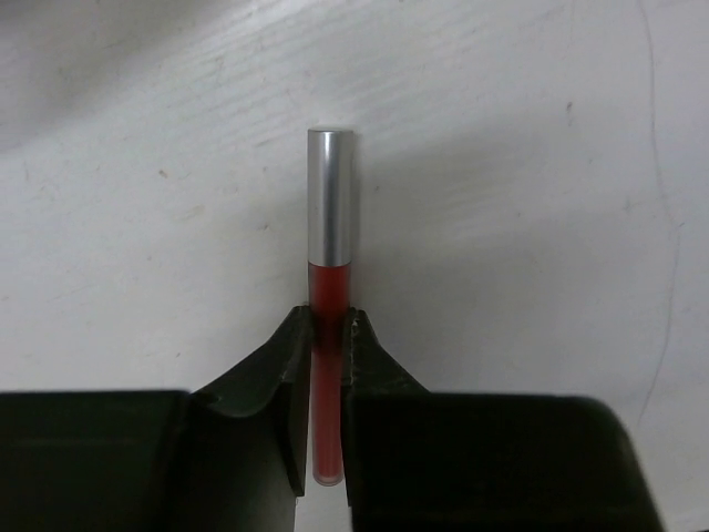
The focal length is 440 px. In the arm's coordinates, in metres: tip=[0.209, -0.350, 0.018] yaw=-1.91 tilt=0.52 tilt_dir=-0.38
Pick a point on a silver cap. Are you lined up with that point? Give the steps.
Silver cap: pixel (330, 195)
Spot straight below the gripper: (330, 319)
Error right in the picture ≈ 0.001 m
Error up in the picture ≈ 0.043 m
Picture right, in the arm's axes = (cos(yaw), sin(yaw)) = (cos(-1.91), sin(-1.91)) = (-0.333, -0.943)
Picture up, in the arm's axes = (-sin(yaw), cos(yaw)) = (0.943, -0.333)
Move = error right · picture right + error up · picture up = 0.001 · (-0.333, -0.943) + 0.043 · (0.943, -0.333) = (0.040, -0.015) m
Goal = tip + move = (0.209, -0.350) + (0.040, -0.015) = (0.249, -0.365) m
Distance to move = √(0.040² + (-0.015)²) = 0.043 m
Lined up (within 0.02 m)? 0.043 ≥ 0.02, so no
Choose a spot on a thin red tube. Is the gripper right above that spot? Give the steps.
Thin red tube: pixel (330, 290)
Spot straight below the gripper: (330, 319)
Error right in the picture ≈ 0.000 m
Error up in the picture ≈ 0.013 m
Picture right, in the arm's axes = (cos(yaw), sin(yaw)) = (cos(-1.91), sin(-1.91)) = (-0.333, -0.943)
Picture up, in the arm's axes = (-sin(yaw), cos(yaw)) = (0.943, -0.333)
Move = error right · picture right + error up · picture up = 0.000 · (-0.333, -0.943) + 0.013 · (0.943, -0.333) = (0.012, -0.004) m
Goal = tip + move = (0.209, -0.350) + (0.012, -0.004) = (0.221, -0.354) m
Distance to move = √(0.012² + (-0.004)²) = 0.013 m
Lined up (within 0.02 m)? 0.013 < 0.02, so yes
